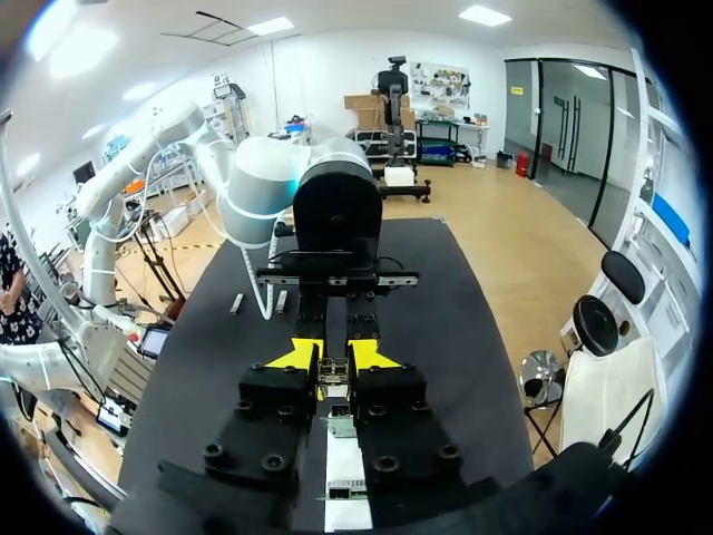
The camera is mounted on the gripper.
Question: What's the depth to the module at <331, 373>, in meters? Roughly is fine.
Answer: 0.11 meters.

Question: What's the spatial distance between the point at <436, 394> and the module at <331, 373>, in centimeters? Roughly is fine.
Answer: 27 centimeters.

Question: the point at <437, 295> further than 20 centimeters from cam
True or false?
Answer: True.

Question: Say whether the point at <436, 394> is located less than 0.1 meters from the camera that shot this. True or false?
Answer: False.

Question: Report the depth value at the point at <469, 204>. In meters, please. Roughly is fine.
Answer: 2.20 meters.

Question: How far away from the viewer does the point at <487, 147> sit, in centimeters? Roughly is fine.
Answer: 328 centimeters.

